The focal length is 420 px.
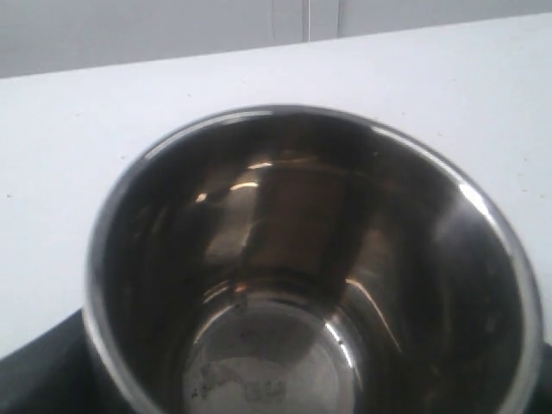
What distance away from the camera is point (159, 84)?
30.6 cm

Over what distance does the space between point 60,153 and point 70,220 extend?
0.061m

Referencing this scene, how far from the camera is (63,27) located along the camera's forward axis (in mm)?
656

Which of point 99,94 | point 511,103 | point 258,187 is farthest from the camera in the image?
point 99,94

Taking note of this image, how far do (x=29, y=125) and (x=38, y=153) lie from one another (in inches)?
1.41

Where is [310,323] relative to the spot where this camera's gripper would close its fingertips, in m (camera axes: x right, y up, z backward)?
(0.006, 0.004, 0.033)

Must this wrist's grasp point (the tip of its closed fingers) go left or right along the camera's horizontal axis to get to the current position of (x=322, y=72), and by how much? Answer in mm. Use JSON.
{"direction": "right", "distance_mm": 33}

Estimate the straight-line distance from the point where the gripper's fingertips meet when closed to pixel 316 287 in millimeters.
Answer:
20

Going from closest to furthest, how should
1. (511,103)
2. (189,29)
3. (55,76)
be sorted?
(511,103) → (55,76) → (189,29)

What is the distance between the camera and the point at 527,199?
201mm

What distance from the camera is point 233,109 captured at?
27.3cm

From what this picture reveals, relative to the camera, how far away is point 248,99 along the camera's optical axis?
11.17 inches

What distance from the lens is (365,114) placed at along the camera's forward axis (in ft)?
0.863

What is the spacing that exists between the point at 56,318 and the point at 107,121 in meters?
0.144

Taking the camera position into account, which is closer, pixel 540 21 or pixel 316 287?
pixel 316 287

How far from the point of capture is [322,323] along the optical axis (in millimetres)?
86

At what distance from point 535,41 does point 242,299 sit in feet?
1.043

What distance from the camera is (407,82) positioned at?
29.1 cm

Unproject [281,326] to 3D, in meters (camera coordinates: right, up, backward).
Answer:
(0.002, -0.033, -0.100)

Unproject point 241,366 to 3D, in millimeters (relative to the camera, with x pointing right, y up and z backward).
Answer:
(-5, -30, -72)

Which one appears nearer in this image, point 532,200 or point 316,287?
point 316,287

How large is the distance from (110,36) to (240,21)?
0.212 m

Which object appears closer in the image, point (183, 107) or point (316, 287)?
point (316, 287)

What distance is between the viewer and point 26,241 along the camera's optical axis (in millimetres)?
193

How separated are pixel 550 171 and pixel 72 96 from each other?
296 mm

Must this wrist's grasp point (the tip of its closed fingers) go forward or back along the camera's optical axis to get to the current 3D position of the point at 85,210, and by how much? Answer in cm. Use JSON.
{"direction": "forward", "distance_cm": 8.7}

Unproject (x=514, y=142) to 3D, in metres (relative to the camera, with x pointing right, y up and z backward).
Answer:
(0.131, 0.025, -0.234)
